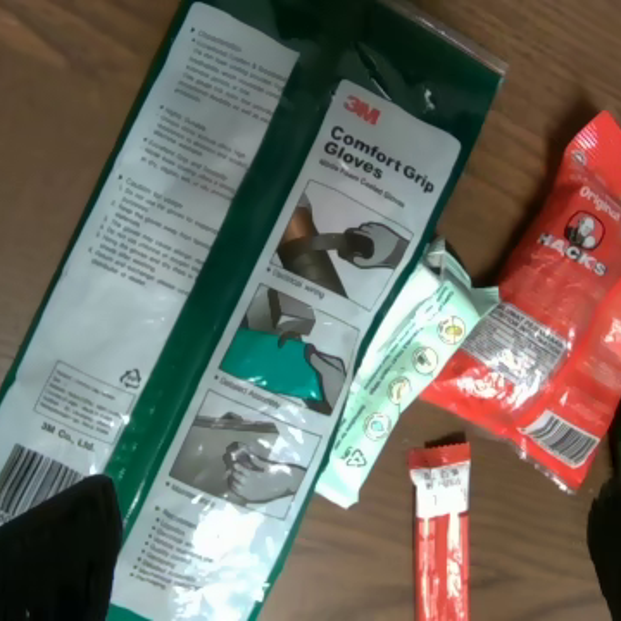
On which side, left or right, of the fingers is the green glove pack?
Compared with the jaws, the green glove pack is off to the left.
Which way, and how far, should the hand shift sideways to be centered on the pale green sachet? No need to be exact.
Seen from the wrist camera, the pale green sachet is offset from the fingertips by 24 mm to the right.
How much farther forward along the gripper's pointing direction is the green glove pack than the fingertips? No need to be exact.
The forward distance from the fingertips along the approach axis to the green glove pack is 138 mm.
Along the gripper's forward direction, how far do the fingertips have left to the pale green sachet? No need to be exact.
To be level with the pale green sachet, the gripper must still advance 145 mm.
